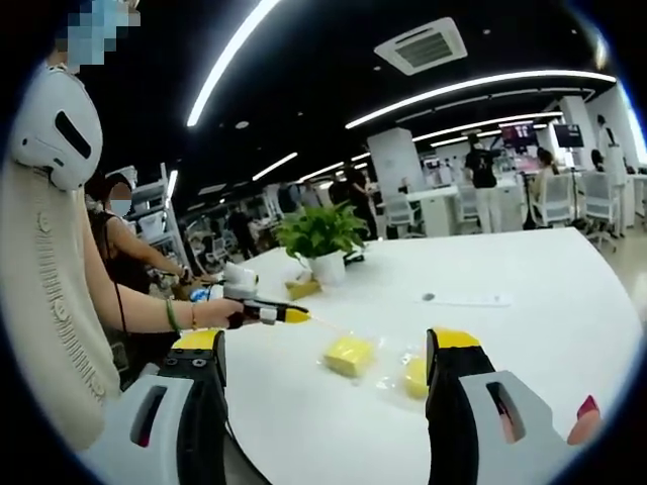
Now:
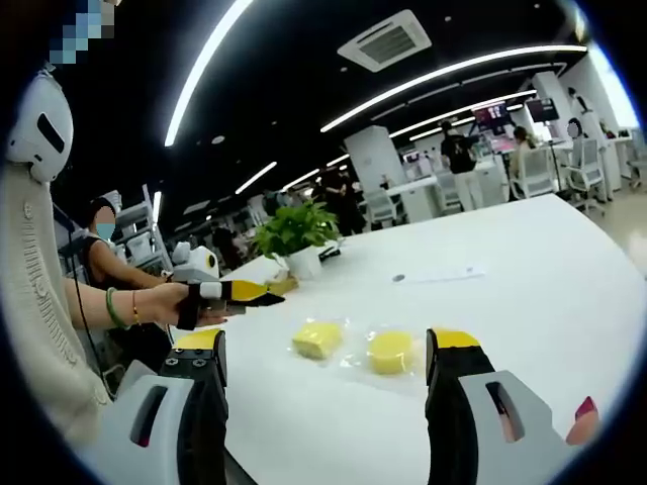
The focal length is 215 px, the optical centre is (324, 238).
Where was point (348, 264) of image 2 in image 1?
[372, 272]
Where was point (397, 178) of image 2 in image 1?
[417, 183]
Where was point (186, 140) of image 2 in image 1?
[210, 122]
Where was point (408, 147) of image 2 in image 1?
[429, 152]
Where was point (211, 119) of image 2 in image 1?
[236, 105]
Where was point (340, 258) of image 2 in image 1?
[363, 264]
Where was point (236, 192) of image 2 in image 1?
[252, 178]
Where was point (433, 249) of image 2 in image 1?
[460, 269]
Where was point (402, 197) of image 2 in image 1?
[421, 204]
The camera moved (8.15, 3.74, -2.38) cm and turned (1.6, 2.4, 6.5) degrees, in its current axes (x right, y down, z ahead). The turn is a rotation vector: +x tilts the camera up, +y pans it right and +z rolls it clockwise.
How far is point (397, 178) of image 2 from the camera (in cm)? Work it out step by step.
Same point in image 1: (417, 183)
Lens distortion: too large to triangulate
Depth ≈ 550.6 cm
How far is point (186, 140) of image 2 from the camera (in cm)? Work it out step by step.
Same point in image 1: (210, 122)
Lens distortion: too large to triangulate
Depth ≈ 253.1 cm
